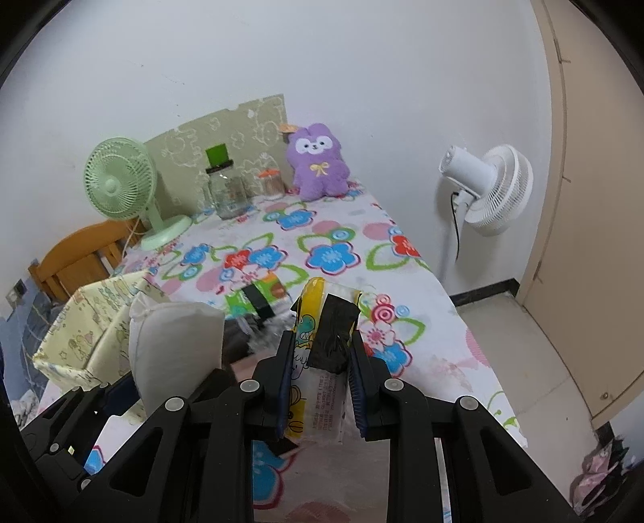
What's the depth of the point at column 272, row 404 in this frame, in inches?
roughly 2.8 in

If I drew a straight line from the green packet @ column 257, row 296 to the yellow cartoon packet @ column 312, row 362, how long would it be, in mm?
roughly 210 mm

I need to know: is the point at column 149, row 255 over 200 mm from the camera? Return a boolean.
true

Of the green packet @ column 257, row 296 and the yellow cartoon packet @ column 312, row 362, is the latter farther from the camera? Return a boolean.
false

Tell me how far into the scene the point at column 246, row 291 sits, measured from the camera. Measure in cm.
roughly 29.9 cm

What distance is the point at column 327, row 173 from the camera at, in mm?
roughly 543 mm

